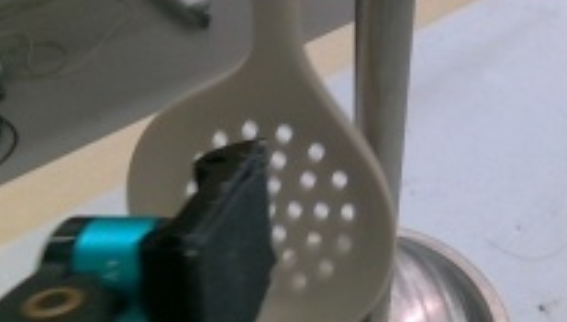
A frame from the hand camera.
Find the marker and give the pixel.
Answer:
Marker not found.
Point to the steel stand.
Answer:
(386,45)
